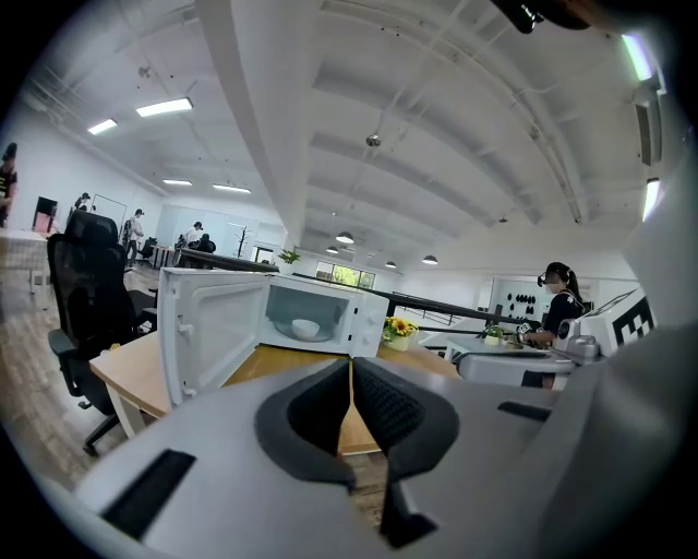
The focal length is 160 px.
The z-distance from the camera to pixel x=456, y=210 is 3.9 m.
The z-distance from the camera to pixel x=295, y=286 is 0.5 m.
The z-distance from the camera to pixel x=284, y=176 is 2.3 m.
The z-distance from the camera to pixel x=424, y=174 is 3.1 m.
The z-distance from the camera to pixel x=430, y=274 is 5.8 m.
